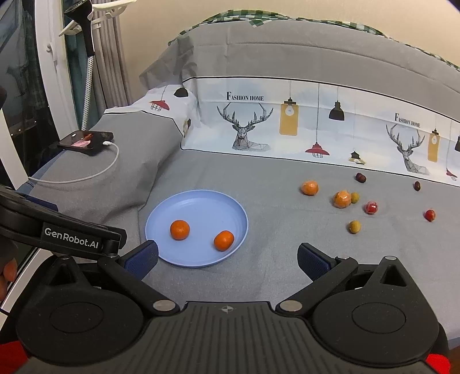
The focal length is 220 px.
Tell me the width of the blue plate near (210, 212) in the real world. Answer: Width-wise, the blue plate near (210, 212) comes in at 19.8 cm.
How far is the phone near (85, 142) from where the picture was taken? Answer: From the viewpoint of this photo, the phone near (85, 142) is 38.9 cm away.
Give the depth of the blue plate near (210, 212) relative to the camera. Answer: Along the camera's viewing axis, the blue plate near (210, 212) is 44.8 cm out.
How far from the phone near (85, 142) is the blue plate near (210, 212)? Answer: The vector from the blue plate near (210, 212) to the phone near (85, 142) has a length of 32.3 cm.
